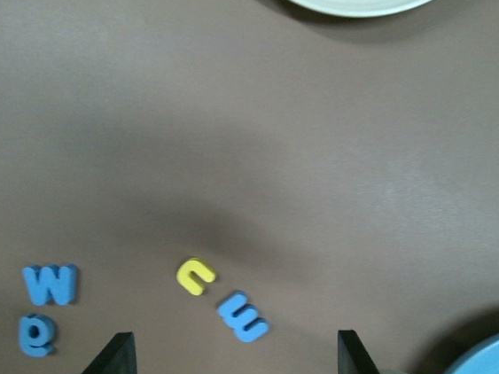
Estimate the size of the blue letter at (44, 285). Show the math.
Real size: about 3.8 cm
Edges: (26, 286), (75, 284)
Size in pixels = sqrt((75 - 26)^2 + (286 - 284)^2) = 49 px
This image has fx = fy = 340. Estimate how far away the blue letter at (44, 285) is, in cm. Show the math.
Distance from the camera = focal length * real size / size in pixels = 340 * 3.8 / 49 = 26.4 cm
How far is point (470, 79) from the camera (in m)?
0.235
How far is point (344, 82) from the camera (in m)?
0.240
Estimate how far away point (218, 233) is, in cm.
25.9
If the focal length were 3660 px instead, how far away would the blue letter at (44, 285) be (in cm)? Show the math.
Distance from the camera = focal length * real size / size in pixels = 3660 * 3.8 / 49 = 283.8 cm
